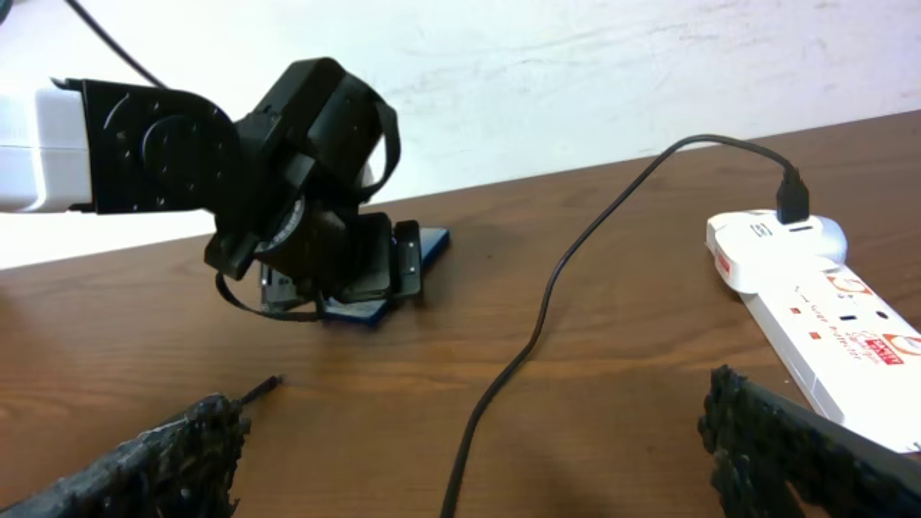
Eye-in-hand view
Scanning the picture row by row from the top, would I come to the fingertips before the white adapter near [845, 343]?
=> No
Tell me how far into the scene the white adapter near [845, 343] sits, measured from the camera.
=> 245 millimeters
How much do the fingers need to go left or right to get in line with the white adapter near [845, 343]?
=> Right 206 millimeters
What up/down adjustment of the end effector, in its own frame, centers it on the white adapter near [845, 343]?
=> Down 73 millimeters
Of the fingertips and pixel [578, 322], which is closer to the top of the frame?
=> Pixel [578, 322]
